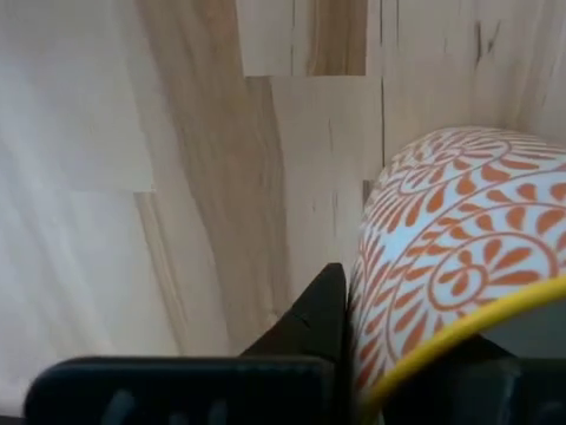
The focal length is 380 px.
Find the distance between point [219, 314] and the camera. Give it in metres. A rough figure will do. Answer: 0.20 metres
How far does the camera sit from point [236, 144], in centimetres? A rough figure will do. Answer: 15 centimetres
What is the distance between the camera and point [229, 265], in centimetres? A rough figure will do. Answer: 18 centimetres
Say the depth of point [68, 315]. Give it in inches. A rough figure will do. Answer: 9 inches
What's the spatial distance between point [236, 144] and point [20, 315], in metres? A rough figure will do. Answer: 0.17 metres
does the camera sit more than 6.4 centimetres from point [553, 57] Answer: Yes
